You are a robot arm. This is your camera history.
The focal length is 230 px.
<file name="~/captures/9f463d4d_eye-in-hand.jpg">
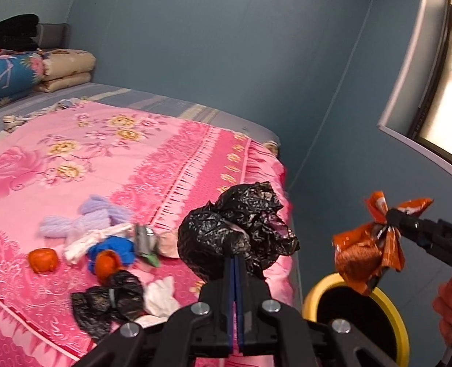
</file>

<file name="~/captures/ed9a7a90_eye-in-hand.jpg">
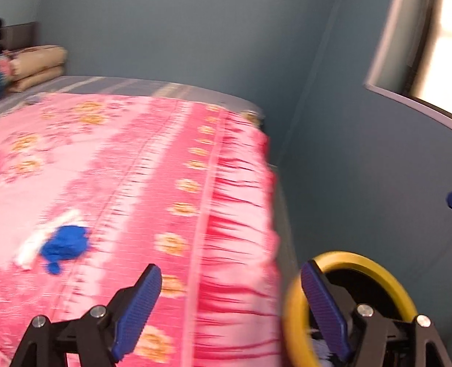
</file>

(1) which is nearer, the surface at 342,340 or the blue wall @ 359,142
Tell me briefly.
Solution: Closer: the surface at 342,340
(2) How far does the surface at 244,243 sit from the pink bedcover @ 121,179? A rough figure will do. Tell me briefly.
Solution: About 30 cm, straight-line.
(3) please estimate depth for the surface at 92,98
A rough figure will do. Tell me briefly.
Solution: Looks like 85 cm.
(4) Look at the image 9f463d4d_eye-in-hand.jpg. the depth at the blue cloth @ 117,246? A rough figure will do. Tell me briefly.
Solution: Around 35 cm.
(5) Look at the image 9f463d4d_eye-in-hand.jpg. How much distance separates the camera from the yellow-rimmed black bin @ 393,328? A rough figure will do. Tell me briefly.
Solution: Around 30 cm.
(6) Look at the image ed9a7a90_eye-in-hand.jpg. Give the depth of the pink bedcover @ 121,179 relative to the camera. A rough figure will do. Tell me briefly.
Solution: Approximately 47 cm.
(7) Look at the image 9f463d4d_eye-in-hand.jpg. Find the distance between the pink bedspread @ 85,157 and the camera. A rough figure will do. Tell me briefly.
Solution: I'd estimate 61 cm.
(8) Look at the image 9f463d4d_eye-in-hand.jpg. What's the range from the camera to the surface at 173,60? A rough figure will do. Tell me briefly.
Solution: Somewhere near 160 cm.
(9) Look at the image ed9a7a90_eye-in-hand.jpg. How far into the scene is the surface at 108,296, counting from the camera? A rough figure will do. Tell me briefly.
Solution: About 25 cm.
